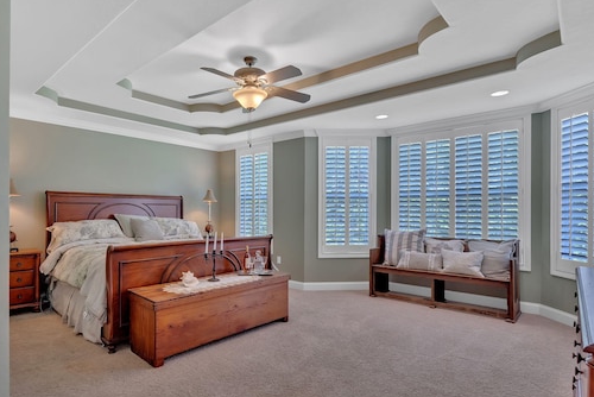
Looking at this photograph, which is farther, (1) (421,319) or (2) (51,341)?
(1) (421,319)

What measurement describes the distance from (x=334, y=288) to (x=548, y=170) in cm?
310

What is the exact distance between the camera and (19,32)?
2.26m

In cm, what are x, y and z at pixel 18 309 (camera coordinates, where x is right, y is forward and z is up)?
(-330, 376, -131)

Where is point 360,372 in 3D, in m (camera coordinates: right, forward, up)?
(0.48, 2.68, -1.34)

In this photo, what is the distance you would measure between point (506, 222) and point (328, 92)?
2810 millimetres

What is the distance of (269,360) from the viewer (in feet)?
9.22

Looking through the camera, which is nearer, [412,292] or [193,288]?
[193,288]

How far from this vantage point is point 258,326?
358cm

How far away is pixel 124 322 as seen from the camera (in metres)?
2.94

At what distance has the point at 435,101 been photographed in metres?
4.17

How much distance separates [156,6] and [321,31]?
1.28 metres

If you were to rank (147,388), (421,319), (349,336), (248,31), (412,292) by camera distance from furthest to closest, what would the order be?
(412,292), (421,319), (349,336), (248,31), (147,388)

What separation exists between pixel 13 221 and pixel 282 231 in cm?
374

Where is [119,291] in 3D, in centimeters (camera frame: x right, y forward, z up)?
(-159, 292, -83)

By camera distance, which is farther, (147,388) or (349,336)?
(349,336)

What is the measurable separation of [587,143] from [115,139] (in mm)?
5865

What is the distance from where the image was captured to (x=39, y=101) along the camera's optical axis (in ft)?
12.3

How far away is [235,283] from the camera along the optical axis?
3312 millimetres

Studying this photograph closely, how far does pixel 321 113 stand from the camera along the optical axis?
4629mm

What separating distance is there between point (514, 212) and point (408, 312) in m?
1.83

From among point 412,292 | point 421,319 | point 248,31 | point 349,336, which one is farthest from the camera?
point 412,292

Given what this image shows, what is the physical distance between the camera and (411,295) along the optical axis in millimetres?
5189
